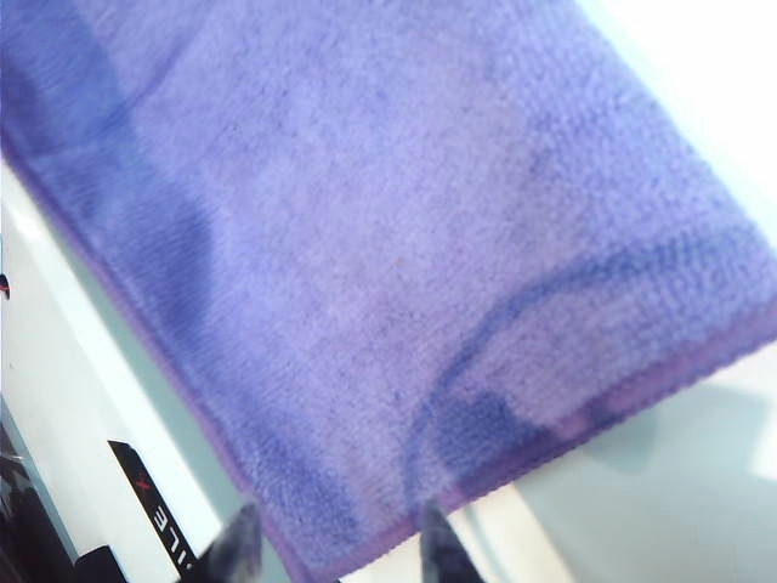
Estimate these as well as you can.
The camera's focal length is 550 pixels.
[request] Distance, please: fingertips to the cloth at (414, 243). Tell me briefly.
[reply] 2.6 inches.
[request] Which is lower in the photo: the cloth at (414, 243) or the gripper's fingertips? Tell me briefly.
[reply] In the photo, the gripper's fingertips appear lower than the cloth at (414, 243).
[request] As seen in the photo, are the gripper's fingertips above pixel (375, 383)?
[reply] No.
